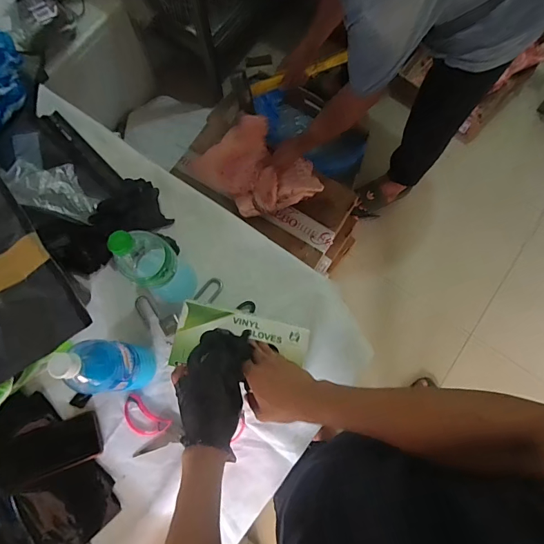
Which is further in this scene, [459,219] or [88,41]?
[459,219]

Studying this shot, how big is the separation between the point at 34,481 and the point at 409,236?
4.630ft

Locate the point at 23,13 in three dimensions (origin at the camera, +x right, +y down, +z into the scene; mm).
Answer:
(-696, -725, 1092)

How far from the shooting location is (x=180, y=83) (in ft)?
5.262

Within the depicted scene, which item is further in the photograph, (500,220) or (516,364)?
(500,220)

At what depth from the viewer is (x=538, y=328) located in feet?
4.706

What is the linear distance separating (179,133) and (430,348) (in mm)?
1299

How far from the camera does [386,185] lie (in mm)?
1474

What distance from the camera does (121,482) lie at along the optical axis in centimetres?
66.7

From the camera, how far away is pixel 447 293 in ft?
5.025

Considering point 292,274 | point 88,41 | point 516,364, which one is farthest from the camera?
point 516,364

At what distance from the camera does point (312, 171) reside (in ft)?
3.942

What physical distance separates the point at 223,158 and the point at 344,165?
63.2cm

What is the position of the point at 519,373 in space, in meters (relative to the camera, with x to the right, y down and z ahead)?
(0.892, 0.364, 1.404)

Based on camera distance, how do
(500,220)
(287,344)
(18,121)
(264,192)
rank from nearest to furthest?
(287,344) → (18,121) → (264,192) → (500,220)

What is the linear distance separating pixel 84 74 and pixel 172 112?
38.6 cm

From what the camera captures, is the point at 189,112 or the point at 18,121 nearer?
the point at 18,121

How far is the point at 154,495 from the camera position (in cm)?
66.7

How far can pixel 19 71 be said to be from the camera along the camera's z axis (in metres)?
0.821

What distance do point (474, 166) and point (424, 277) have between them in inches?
21.09

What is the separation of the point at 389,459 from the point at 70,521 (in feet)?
1.833

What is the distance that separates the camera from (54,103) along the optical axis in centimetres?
83.4

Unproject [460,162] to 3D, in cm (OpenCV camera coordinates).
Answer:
(79.7, -46.2, 164.4)
